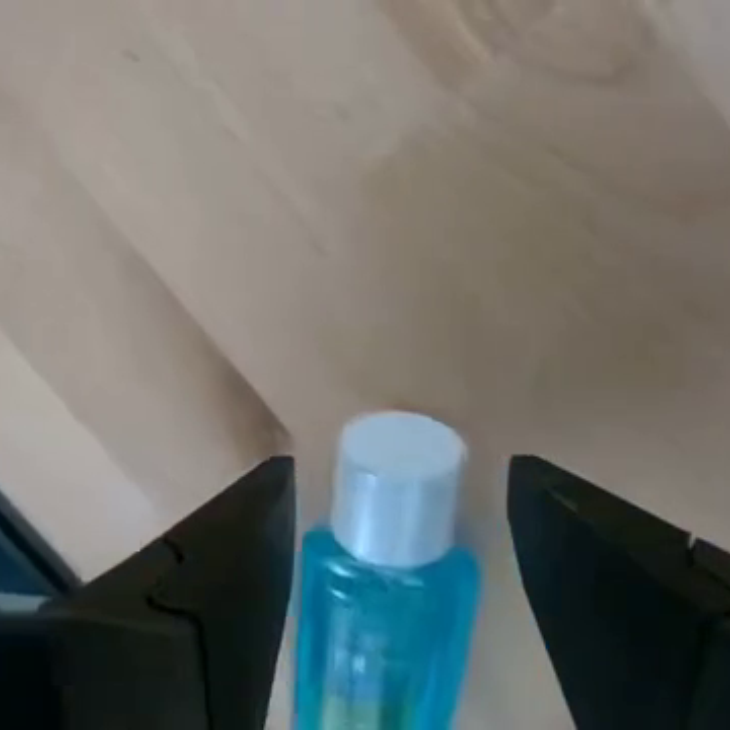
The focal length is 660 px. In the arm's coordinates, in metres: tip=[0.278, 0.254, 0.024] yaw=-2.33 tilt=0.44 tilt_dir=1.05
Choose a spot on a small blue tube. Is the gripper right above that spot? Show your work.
Small blue tube: at (380, 548)
Going straight down, the gripper lands at: (401, 479)
Error right in the image ≈ -0.002 m
Error up in the image ≈ -0.011 m
Image right, in the arm's axes = (cos(yaw), sin(yaw)) = (cos(-2.33), sin(-2.33)) = (-0.688, -0.725)
Image up, in the arm's axes = (-sin(yaw), cos(yaw)) = (0.725, -0.688)
Move = error right × image right + error up × image up = -0.002 × (-0.688, -0.725) + (-0.011) × (0.725, -0.688) = (-0.007, 0.009) m
New position = tip + move = (0.278, 0.254) + (-0.007, 0.009) = (0.271, 0.263) m
Distance to move = √((-0.007)² + 0.009²) = 0.011 m
Lined up (within 0.02 m)? 0.011 < 0.02, so yes
